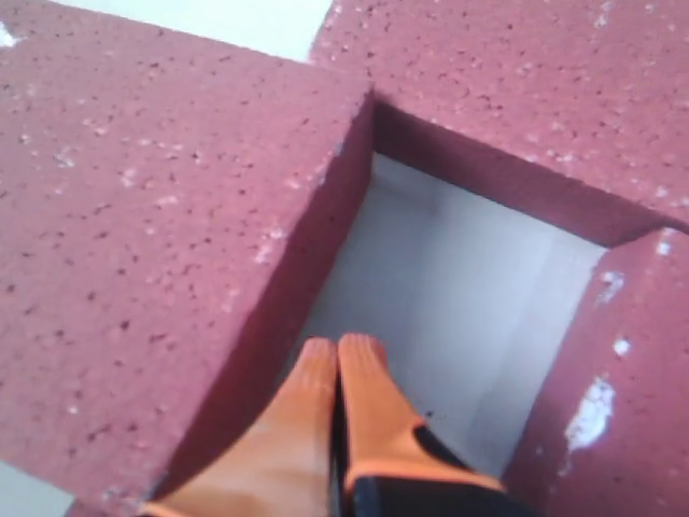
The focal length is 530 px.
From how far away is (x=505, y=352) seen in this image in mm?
183

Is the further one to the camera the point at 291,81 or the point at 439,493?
the point at 291,81

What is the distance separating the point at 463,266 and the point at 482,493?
0.130 m

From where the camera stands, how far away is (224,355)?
0.109 meters

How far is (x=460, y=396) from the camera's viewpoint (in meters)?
0.182

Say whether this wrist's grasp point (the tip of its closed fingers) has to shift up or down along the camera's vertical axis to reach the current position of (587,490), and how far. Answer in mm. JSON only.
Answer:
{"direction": "down", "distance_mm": 30}

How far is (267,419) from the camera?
82mm

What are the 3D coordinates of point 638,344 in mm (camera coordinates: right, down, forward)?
(75, 27, 136)

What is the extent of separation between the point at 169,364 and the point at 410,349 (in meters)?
0.100

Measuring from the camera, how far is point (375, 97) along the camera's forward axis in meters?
0.151

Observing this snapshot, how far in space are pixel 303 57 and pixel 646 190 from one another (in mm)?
125

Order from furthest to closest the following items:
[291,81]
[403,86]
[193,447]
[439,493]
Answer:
[403,86], [291,81], [193,447], [439,493]

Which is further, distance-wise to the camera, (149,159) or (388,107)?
(388,107)

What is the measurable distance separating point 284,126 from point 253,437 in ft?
0.246

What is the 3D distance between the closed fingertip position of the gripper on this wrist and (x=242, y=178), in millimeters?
51

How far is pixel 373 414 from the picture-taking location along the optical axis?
3.30 inches

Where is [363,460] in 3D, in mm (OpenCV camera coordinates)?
(3, 30, 71)

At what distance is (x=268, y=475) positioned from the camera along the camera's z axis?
6.7cm

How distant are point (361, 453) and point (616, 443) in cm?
9.0

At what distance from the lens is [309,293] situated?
16.4 centimetres

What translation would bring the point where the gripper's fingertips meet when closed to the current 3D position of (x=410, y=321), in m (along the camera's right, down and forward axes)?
(0.025, -0.001, 0.068)

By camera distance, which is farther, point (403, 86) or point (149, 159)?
point (403, 86)

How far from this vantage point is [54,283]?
0.114 m

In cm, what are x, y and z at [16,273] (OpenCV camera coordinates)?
(-7.0, 0.8, 11.5)

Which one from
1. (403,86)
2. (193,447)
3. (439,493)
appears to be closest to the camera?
(439,493)

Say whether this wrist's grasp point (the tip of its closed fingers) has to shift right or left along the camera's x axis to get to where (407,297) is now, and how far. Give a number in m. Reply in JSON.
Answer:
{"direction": "right", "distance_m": 0.024}

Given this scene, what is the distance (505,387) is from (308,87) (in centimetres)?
11.9
